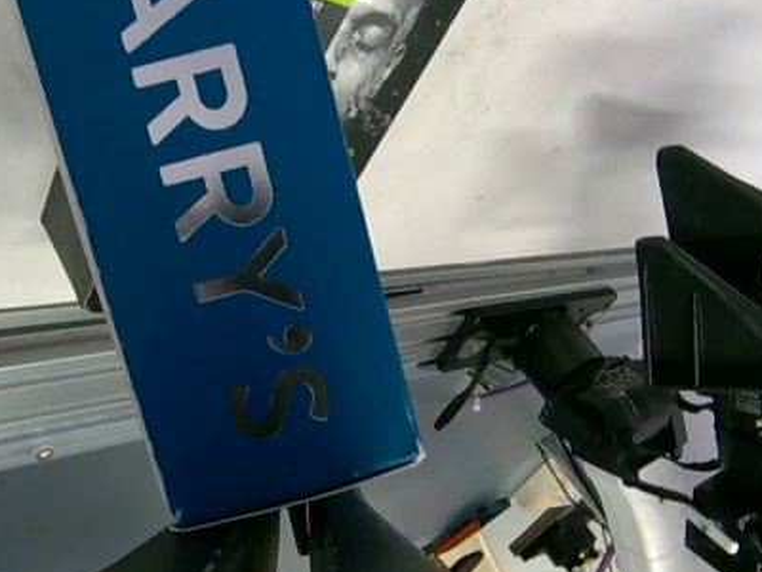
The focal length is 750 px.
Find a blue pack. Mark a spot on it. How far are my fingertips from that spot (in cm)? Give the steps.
Where the fingertips would meet: pixel (298, 449), depth ≈ 14.9 cm
Blue pack: pixel (164, 6), depth ≈ 9.4 cm
Ahead = object depth - fingertip depth = 9.4 - 14.9 = -5.5 cm
Right of the fingertips ≈ -1.5 cm
Down from the fingertips ≈ -6.2 cm
Distance = √(ahead² + right² + down²) = √((-5.5)² + (-1.5)² + (-6.2)²) = 8.4 cm
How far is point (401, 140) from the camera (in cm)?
38.6
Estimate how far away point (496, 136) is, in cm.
42.5
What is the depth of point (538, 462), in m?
1.016
